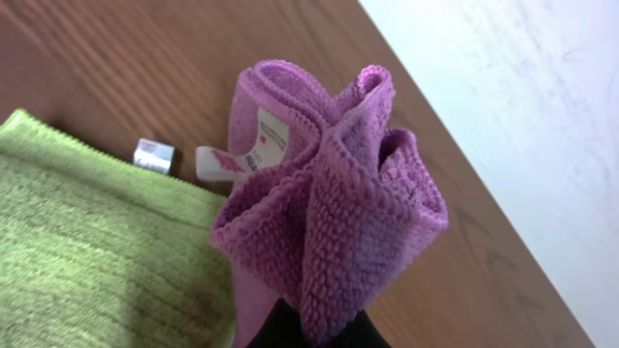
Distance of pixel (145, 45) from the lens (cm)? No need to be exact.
24
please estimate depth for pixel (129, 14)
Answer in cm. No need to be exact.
24
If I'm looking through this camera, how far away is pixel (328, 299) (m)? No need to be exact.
0.07
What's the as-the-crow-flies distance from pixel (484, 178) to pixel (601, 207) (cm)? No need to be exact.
17
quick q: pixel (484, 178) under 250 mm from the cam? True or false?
False.
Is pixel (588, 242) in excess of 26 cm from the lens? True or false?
True.
